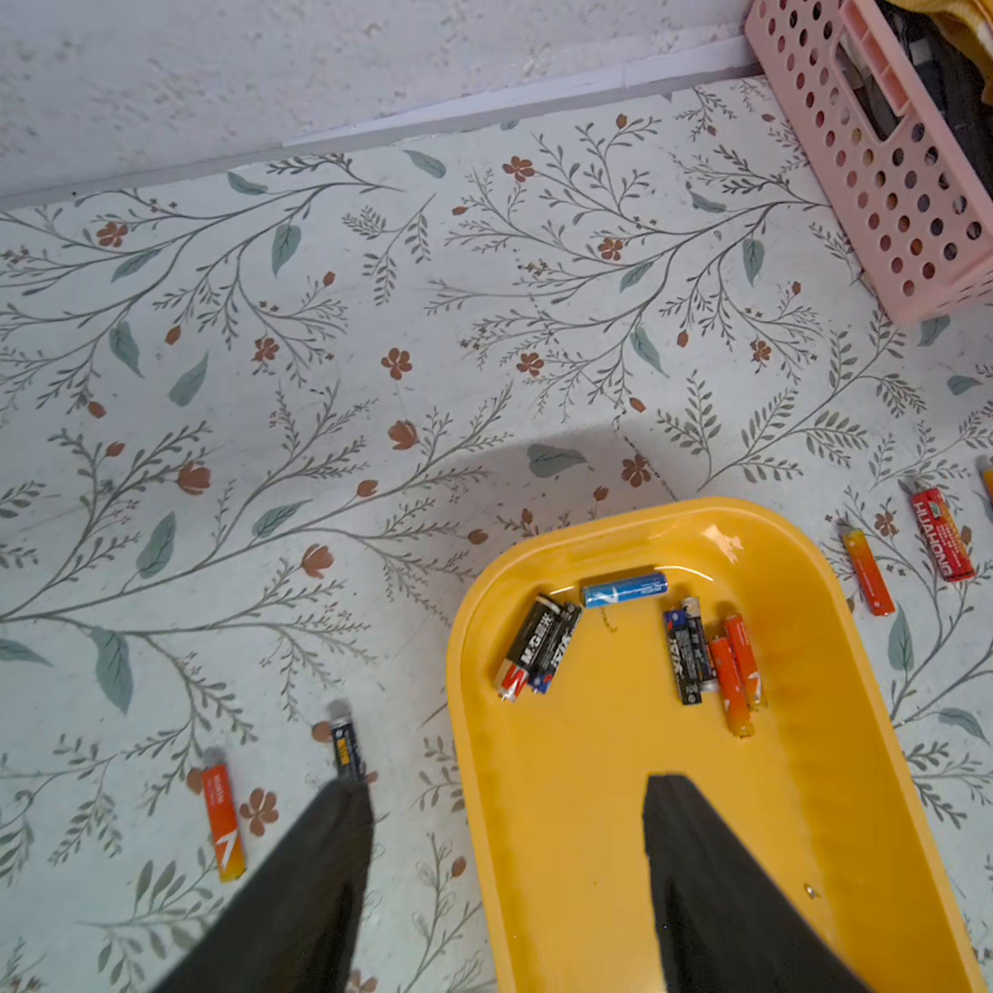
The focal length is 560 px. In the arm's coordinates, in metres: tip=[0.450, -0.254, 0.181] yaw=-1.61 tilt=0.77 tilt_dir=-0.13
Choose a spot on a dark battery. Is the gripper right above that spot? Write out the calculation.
Dark battery: pixel (678, 639)
Where the gripper would land: (490, 723)
Error right in the image ~ 0.090 m
Error up in the image ~ 0.035 m
Image right, in the arm's axes = (cos(yaw), sin(yaw)) = (cos(-1.61), sin(-1.61)) = (-0.039, -0.999)
Image up, in the arm's axes = (-sin(yaw), cos(yaw)) = (0.999, -0.039)
Move = error right * image right + error up * image up = 0.090 * (-0.039, -0.999) + 0.035 * (0.999, -0.039) = (0.031, -0.091) m
Target = tip + move = (0.450, -0.254) + (0.031, -0.091) = (0.481, -0.345) m
Length of the move = sqrt(0.031**2 + (-0.091)**2) = 0.096 m
Lined up (within 0.02 m)? 0.096 >= 0.02, so no
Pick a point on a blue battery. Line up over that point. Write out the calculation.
Blue battery: pixel (606, 594)
Where the gripper would land: (490, 723)
Error right in the image ~ 0.055 m
Error up in the image ~ 0.054 m
Image right, in the arm's axes = (cos(yaw), sin(yaw)) = (cos(-1.61), sin(-1.61)) = (-0.039, -0.999)
Image up, in the arm's axes = (-sin(yaw), cos(yaw)) = (0.999, -0.039)
Move = error right * image right + error up * image up = 0.055 * (-0.039, -0.999) + 0.054 * (0.999, -0.039) = (0.052, -0.057) m
Target = tip + move = (0.450, -0.254) + (0.052, -0.057) = (0.502, -0.311) m
Length of the move = sqrt(0.052**2 + (-0.057)**2) = 0.077 m
Already lined up (within 0.02 m)? 0.077 >= 0.02, so no
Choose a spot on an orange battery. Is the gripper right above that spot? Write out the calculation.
Orange battery: pixel (855, 539)
Where the gripper would land: (490, 723)
Error right in the image ~ 0.187 m
Error up in the image ~ 0.081 m
Image right, in the arm's axes = (cos(yaw), sin(yaw)) = (cos(-1.61), sin(-1.61)) = (-0.039, -0.999)
Image up, in the arm's axes = (-sin(yaw), cos(yaw)) = (0.999, -0.039)
Move = error right * image right + error up * image up = 0.187 * (-0.039, -0.999) + 0.081 * (0.999, -0.039) = (0.074, -0.190) m
Target = tip + move = (0.450, -0.254) + (0.074, -0.190) = (0.524, -0.444) m
Length of the move = sqrt(0.074**2 + (-0.190)**2) = 0.204 m
Lined up (within 0.02 m)? 0.204 >= 0.02, so no
